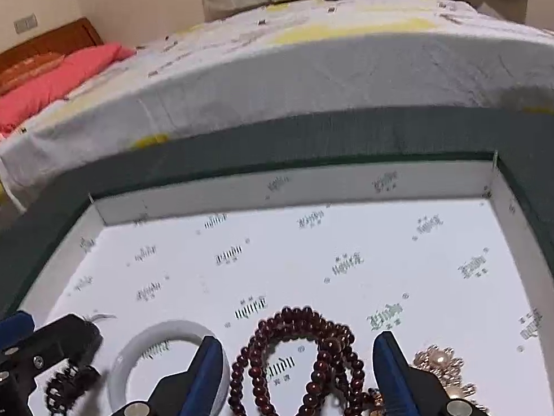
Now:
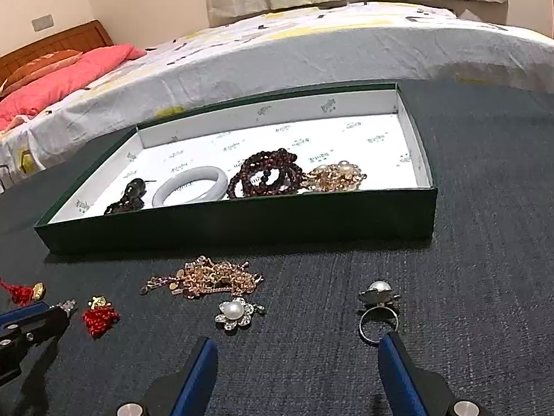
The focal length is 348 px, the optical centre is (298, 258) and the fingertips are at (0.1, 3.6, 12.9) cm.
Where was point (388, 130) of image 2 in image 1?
[488, 243]
